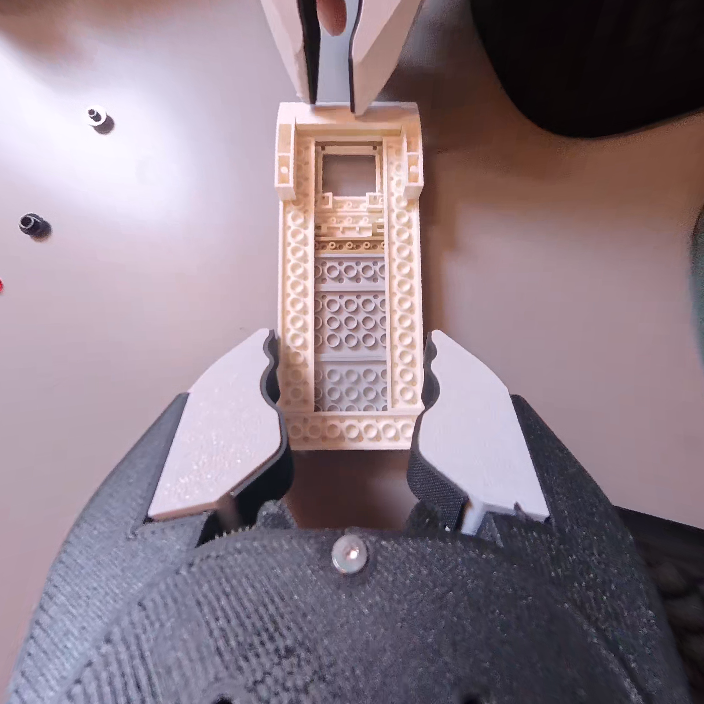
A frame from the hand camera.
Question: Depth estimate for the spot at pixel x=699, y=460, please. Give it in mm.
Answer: It's 144 millimetres away.

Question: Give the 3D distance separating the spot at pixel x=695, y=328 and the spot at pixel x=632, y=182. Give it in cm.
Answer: Around 8.2 centimetres.

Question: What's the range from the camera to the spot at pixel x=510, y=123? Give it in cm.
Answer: It's 15.8 centimetres away.

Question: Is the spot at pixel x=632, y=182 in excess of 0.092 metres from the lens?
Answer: Yes

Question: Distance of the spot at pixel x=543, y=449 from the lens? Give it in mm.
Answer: The spot at pixel x=543, y=449 sits about 73 millimetres away.

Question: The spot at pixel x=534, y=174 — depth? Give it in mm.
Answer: I'd estimate 156 millimetres.

